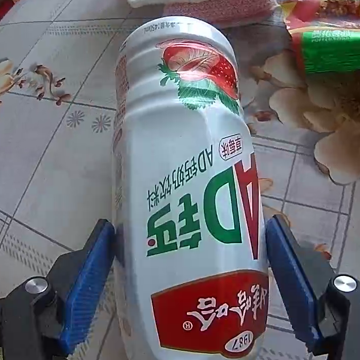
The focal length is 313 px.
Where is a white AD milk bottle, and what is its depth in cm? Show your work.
Location: (186, 179)
Edge pixels: (117, 243), (265, 238)
Size in the image = sqrt((265 - 117)**2 + (243 - 238)**2) = 148 px
Actual size ~ 5.2 cm
Depth = focal length * actual size / size in the image = 313 * 5.2 / 148 = 11.0 cm
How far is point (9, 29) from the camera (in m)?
0.296
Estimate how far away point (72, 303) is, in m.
0.072
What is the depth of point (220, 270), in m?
0.090
